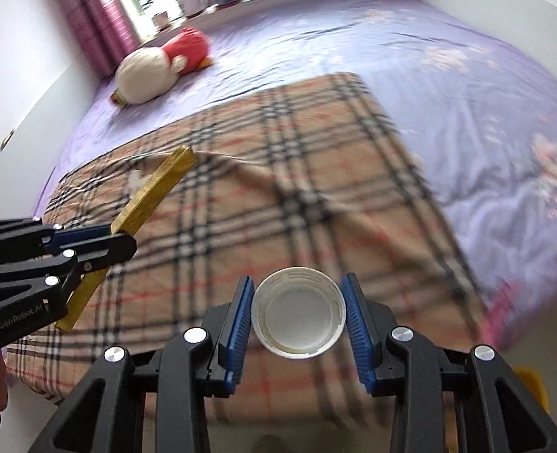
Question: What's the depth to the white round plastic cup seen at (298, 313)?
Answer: Close to 11.4 centimetres.

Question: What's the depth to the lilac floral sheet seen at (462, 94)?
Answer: Close to 62.7 centimetres.

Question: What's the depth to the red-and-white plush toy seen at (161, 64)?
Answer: Close to 102.9 centimetres.

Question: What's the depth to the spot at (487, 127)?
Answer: Close to 54.0 centimetres.

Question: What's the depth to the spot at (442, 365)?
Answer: Close to 6.2 centimetres.

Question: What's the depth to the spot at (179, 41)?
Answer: Close to 104.1 centimetres.

